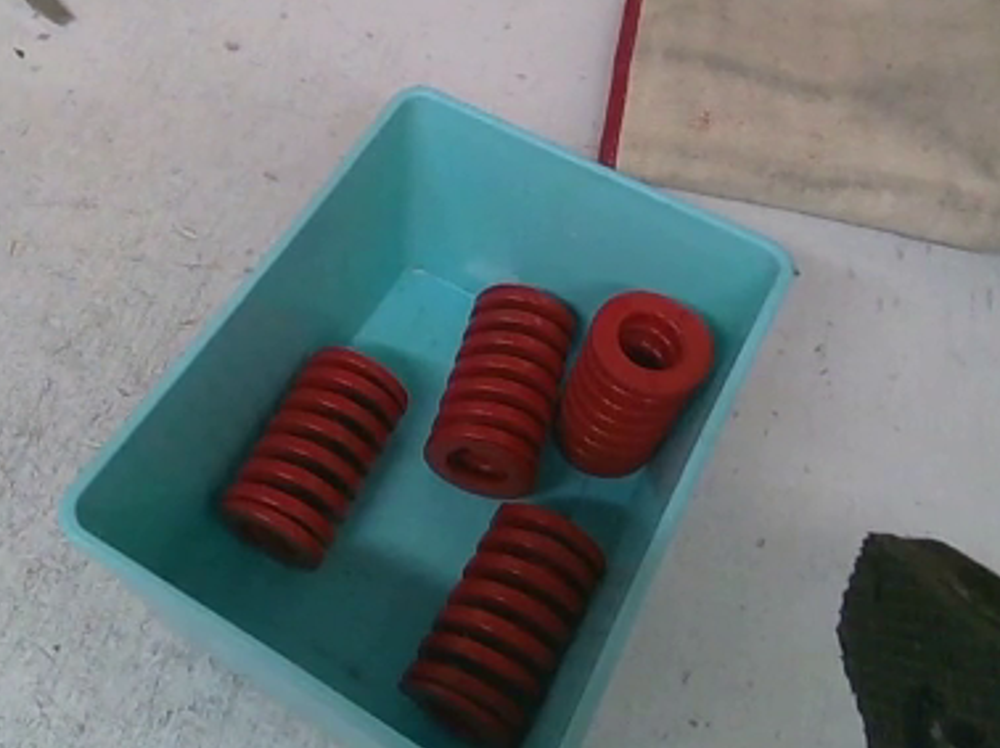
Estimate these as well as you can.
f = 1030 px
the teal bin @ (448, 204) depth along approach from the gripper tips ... 199 millimetres
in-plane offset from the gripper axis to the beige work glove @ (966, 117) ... 193 millimetres to the right / 42 millimetres down
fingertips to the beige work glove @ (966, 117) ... 323 millimetres
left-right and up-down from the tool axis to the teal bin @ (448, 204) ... 18 millimetres to the right / 50 millimetres down
